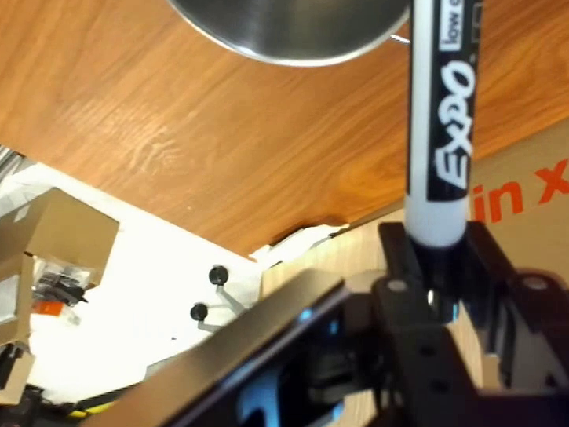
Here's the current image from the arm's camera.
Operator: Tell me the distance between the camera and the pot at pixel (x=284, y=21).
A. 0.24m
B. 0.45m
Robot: A. 0.24m
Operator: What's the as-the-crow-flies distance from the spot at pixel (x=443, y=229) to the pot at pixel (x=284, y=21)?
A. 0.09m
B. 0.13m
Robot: B. 0.13m
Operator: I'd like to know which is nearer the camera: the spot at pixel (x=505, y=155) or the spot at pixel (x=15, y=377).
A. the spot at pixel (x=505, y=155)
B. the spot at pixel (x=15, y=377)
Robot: A. the spot at pixel (x=505, y=155)
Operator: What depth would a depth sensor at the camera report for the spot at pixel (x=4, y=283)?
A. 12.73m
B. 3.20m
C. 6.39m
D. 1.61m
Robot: D. 1.61m
